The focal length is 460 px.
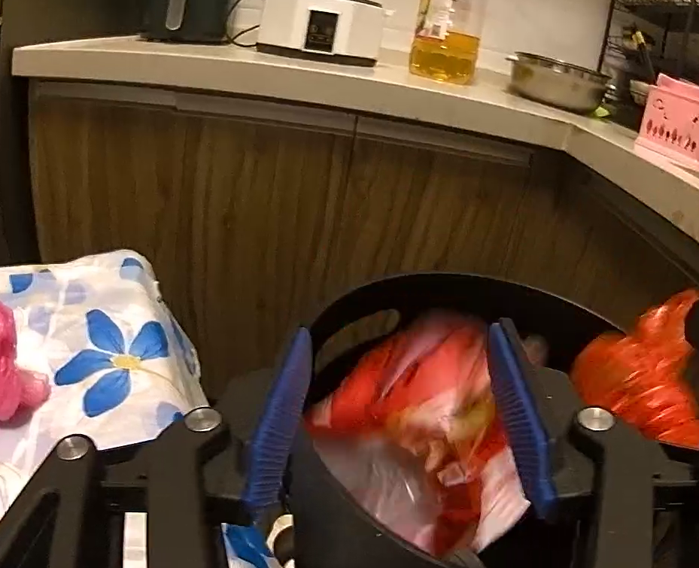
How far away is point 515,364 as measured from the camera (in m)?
0.10

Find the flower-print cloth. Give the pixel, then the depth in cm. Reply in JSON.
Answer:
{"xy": [104, 343], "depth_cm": 30.3}

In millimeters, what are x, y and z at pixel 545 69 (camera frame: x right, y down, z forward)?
(448, -489, 905)

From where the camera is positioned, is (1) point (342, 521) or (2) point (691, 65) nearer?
(1) point (342, 521)

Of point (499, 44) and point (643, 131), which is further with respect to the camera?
point (499, 44)

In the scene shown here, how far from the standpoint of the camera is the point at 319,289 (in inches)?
31.83

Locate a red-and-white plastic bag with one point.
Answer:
(429, 441)

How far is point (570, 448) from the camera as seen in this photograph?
0.07 m

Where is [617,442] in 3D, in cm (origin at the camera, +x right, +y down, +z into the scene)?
(4.8, 3.1, 7.1)

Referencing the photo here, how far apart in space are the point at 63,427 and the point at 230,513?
227mm

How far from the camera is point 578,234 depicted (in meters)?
0.64

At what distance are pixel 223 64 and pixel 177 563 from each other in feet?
2.23

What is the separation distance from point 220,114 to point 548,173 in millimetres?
542

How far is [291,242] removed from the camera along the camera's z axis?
76.4 cm

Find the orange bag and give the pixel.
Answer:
(639, 381)

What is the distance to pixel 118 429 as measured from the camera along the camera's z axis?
9.58 inches

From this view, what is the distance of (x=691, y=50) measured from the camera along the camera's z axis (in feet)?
2.67

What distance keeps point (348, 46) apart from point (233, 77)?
12.30 inches

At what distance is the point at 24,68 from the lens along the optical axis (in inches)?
23.12
